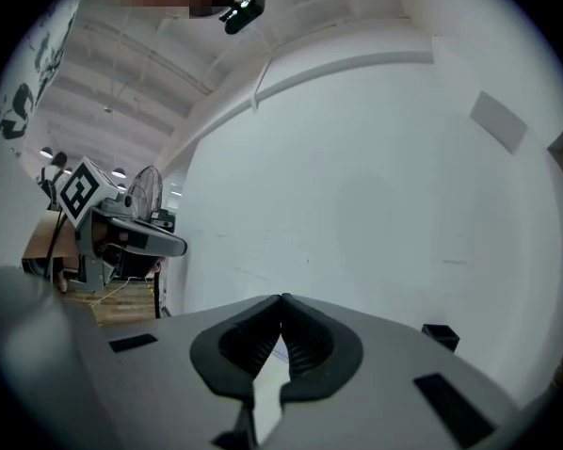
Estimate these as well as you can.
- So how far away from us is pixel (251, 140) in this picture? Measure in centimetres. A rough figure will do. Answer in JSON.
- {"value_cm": 90}
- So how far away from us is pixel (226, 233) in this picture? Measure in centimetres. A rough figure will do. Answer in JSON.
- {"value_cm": 83}
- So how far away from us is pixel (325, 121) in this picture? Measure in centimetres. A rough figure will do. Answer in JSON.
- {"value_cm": 61}
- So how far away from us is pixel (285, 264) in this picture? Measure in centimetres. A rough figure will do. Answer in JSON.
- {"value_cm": 58}
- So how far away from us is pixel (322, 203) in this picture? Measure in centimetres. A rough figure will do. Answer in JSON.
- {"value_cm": 54}
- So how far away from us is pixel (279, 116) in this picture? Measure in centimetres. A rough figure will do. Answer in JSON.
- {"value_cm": 80}
